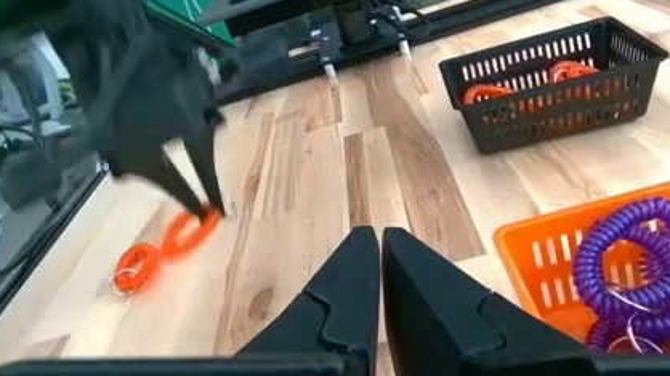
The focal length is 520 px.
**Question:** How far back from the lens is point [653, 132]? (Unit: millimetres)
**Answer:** Looks like 384 mm.

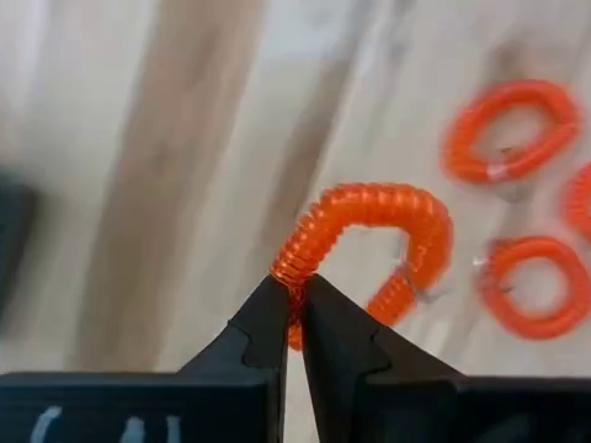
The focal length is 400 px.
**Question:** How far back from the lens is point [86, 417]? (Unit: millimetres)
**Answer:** Looks like 34 mm.

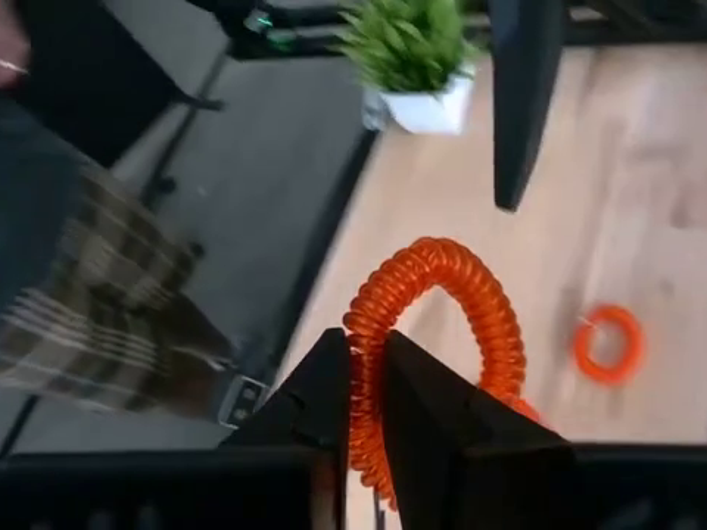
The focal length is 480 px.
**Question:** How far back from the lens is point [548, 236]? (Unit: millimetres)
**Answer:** Looks like 408 mm.

